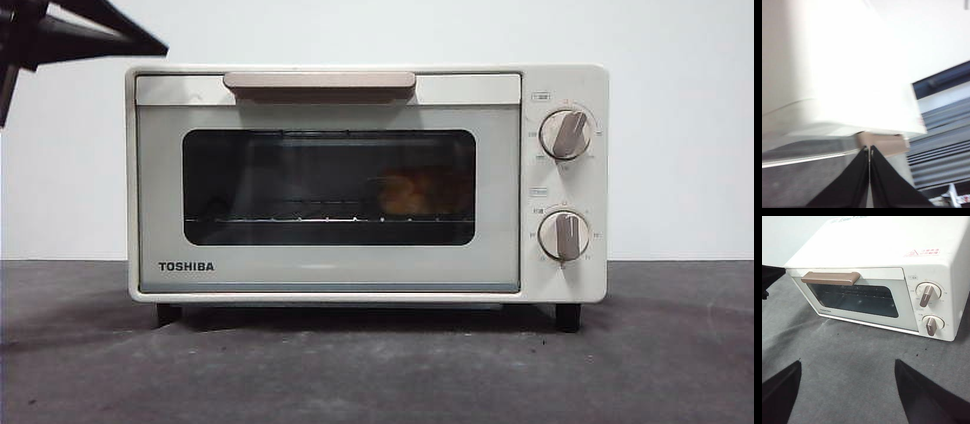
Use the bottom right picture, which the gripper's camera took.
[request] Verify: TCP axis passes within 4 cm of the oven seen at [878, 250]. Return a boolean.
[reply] false
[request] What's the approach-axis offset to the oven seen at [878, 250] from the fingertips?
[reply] Estimated 25.0 cm.
